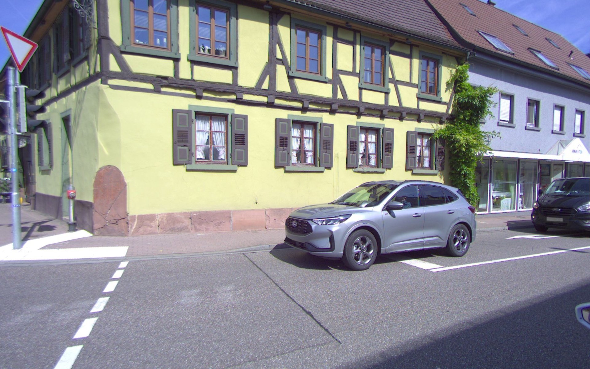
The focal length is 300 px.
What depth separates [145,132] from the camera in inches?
300

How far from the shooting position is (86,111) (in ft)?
25.3

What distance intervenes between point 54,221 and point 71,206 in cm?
192

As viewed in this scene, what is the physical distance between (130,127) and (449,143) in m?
11.3

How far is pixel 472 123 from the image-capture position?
12.2 metres

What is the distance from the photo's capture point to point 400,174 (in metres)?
11.4

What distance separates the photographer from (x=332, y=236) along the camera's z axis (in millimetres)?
5482

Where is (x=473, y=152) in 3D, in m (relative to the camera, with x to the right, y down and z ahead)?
(6.80, -1.29, 11.66)

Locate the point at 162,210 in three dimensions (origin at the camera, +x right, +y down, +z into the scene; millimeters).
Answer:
(-3496, 590, 7834)

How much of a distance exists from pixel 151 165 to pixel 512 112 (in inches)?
617

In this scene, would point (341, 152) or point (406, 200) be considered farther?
point (341, 152)

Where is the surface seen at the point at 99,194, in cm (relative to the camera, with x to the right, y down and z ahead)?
(-482, 19, 738)

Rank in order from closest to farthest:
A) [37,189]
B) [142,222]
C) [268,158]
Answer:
[142,222] → [268,158] → [37,189]

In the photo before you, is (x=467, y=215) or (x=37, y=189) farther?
(x=37, y=189)

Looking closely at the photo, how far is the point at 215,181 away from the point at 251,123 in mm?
1921

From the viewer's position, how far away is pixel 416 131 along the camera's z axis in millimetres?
11877

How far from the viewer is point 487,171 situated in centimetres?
1395

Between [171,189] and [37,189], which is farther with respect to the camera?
[37,189]

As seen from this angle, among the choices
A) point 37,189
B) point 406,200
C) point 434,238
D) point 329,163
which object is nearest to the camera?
point 434,238

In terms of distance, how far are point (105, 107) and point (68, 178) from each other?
382 centimetres

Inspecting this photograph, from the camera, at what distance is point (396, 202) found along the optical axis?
19.3 ft

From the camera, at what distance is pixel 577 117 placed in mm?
17611

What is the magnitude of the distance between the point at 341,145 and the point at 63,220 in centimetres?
895
